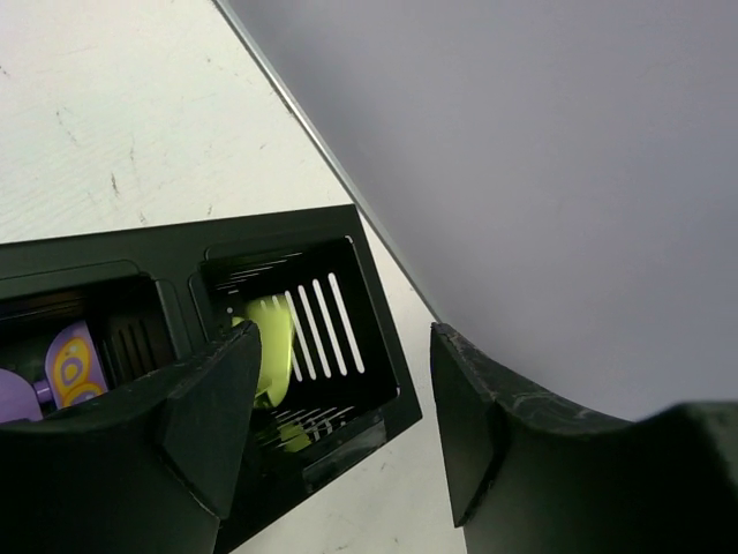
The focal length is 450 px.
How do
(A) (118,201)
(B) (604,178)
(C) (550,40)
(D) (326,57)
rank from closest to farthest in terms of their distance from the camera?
(A) (118,201) < (C) (550,40) < (B) (604,178) < (D) (326,57)

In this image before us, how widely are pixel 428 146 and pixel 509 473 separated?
368mm

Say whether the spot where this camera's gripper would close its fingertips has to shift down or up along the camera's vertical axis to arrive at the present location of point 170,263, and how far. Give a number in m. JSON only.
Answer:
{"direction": "up", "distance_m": 0.022}

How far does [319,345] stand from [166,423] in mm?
160

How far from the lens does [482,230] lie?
428 millimetres

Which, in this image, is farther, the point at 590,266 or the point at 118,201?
the point at 590,266

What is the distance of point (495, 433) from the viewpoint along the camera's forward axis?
0.078m

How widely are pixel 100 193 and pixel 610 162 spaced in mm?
355

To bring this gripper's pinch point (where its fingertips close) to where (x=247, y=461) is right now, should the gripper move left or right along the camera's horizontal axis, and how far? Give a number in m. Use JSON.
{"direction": "left", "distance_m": 0.032}

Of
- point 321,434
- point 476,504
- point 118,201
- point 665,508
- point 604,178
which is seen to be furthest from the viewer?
point 604,178

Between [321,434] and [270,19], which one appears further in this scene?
[270,19]

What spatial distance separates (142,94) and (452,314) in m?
0.361

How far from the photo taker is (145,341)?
157 millimetres

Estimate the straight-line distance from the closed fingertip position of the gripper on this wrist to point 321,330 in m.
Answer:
0.086

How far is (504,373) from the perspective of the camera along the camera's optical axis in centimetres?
9.9

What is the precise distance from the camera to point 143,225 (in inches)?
10.89

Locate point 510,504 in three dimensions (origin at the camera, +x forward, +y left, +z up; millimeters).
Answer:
(71, -24, -35)

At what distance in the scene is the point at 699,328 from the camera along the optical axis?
388mm

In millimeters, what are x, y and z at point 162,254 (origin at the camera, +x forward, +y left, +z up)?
(146, 64, 9)

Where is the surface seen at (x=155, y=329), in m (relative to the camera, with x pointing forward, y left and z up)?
(0.149, 0.068, -0.016)

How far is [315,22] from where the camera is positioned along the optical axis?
0.386 metres

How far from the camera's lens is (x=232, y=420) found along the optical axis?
4.62 inches

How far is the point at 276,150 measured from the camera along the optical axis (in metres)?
0.363

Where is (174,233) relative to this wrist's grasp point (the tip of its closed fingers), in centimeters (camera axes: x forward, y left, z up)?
(0.2, 5.7, 3.3)

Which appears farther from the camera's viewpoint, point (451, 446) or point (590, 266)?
point (590, 266)

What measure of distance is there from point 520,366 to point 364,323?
34.9 cm

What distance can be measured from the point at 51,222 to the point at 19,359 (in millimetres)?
90
